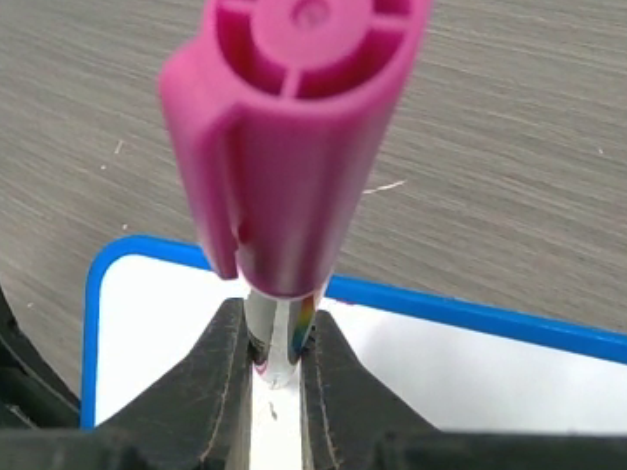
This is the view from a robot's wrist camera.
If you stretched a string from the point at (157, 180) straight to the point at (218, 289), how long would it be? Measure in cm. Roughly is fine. 24 cm
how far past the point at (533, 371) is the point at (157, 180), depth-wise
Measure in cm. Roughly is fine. 26 cm
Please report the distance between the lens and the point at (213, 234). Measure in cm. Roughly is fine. 7 cm
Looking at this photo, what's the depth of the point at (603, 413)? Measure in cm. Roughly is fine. 16 cm
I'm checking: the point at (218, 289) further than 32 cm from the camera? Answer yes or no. no
